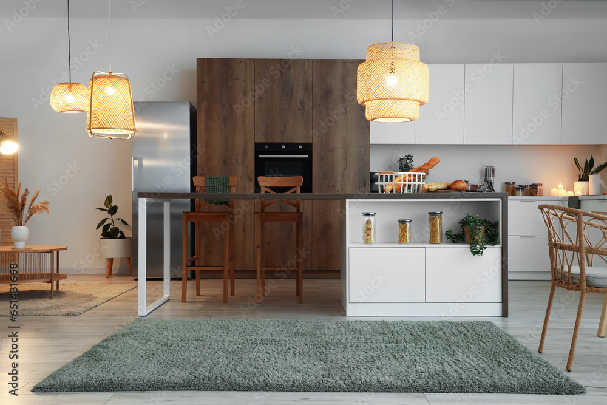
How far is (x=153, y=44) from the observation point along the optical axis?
204 inches

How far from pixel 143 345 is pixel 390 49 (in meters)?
2.32

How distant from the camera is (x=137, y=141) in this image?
464 cm

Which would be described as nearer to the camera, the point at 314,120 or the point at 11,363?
the point at 11,363

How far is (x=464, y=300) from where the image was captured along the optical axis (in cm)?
299

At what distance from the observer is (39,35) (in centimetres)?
516

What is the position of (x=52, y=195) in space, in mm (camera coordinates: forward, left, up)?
(5195, 2931, 78)

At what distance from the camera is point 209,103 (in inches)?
185

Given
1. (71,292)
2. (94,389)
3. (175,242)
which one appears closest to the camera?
(94,389)

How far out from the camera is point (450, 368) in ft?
6.55

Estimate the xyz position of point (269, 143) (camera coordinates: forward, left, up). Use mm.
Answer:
(4723, 364, 625)

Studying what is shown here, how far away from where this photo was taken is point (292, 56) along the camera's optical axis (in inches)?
203

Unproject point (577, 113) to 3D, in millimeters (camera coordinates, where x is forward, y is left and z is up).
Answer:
(4770, -2939, 957)

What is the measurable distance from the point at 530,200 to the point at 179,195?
358 centimetres

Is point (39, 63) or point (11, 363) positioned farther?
point (39, 63)

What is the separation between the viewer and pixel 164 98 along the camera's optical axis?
5184 mm

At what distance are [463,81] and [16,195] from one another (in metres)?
4.52

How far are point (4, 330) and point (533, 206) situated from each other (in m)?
4.68

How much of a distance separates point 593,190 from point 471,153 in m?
1.29

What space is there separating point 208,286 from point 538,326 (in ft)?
9.24

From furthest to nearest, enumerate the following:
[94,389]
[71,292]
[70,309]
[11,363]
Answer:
[71,292], [70,309], [11,363], [94,389]

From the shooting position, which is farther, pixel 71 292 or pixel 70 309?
pixel 71 292

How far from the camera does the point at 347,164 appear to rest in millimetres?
4715
